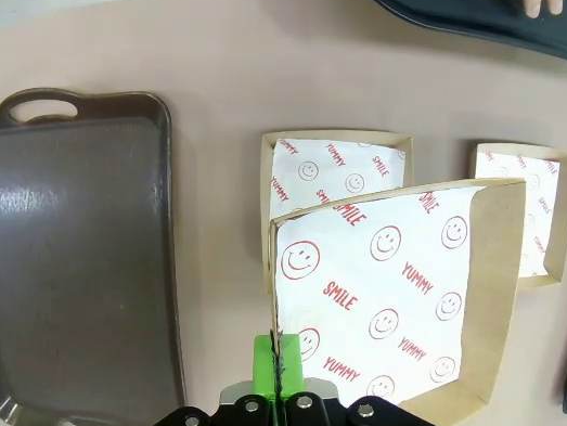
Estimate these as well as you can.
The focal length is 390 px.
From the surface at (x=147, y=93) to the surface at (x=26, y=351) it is 33.2 cm.
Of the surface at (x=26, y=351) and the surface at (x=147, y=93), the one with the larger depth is the surface at (x=26, y=351).
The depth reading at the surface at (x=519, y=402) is 40.6 cm.
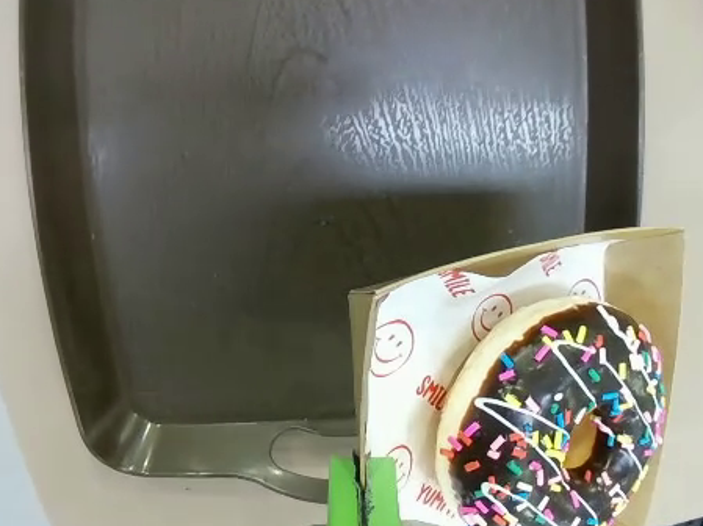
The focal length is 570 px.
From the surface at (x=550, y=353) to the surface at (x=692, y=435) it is 24.0 cm.
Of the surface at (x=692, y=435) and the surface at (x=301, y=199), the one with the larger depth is the surface at (x=692, y=435).
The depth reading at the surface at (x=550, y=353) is 15.9 cm.
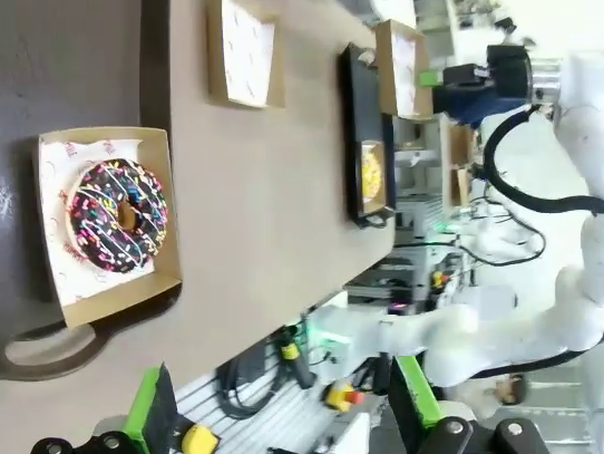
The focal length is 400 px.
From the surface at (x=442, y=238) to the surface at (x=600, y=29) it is 285.0 cm.
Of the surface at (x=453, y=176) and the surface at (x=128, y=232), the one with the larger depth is the surface at (x=453, y=176).
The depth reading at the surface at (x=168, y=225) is 35.7 cm.
